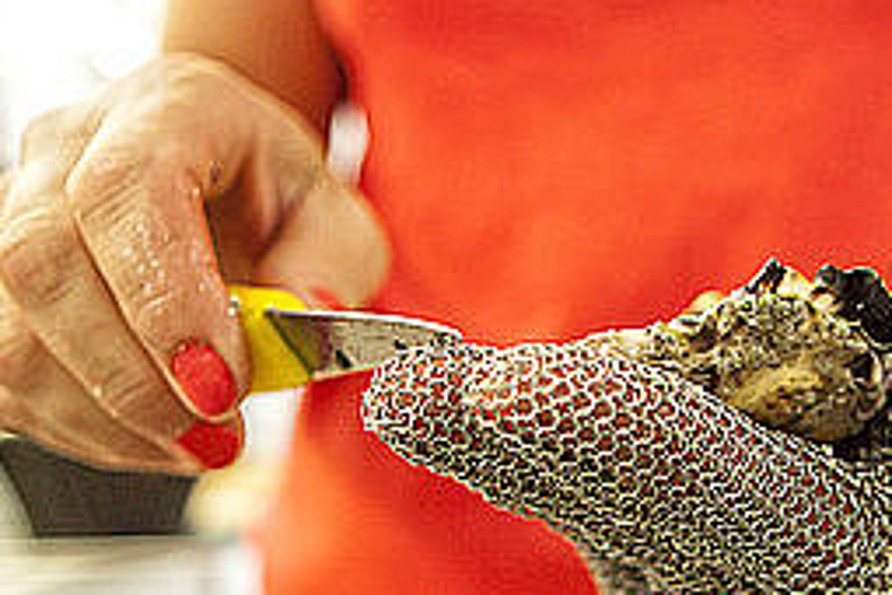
A grasp on the knife blade @ 320,337 requires a jaw opening of about 15mm.
The scene depth at the knife blade @ 320,337 is 583mm.
